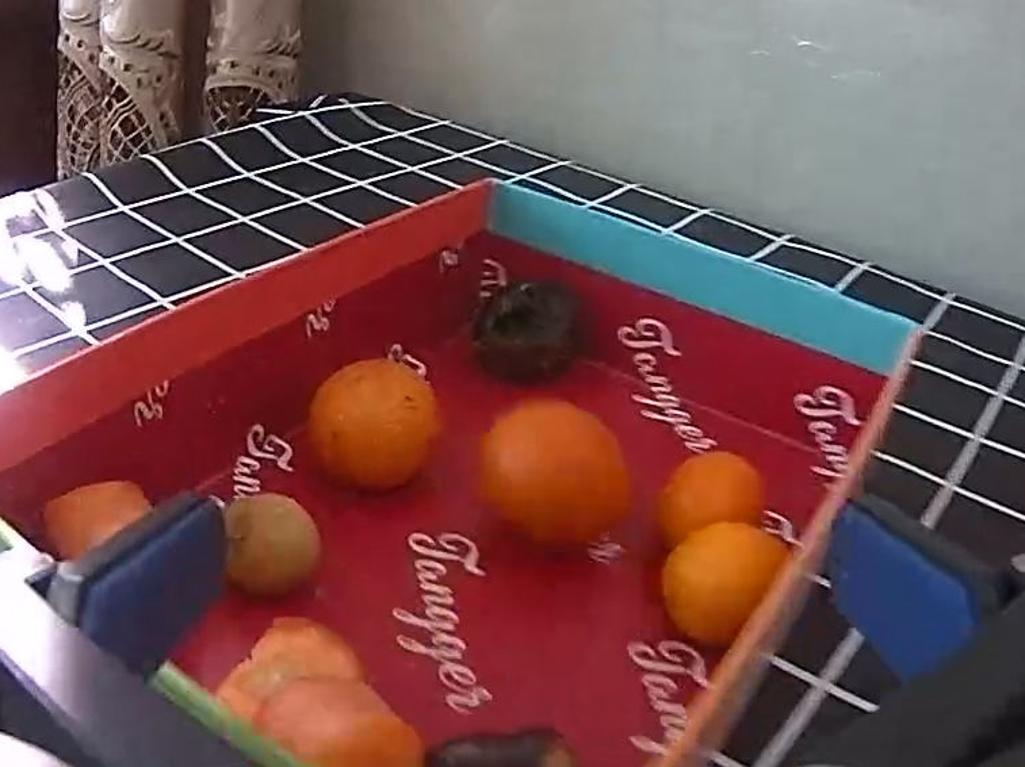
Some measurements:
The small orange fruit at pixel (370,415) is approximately 36 mm in width.
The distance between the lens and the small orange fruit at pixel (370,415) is 275 mm.
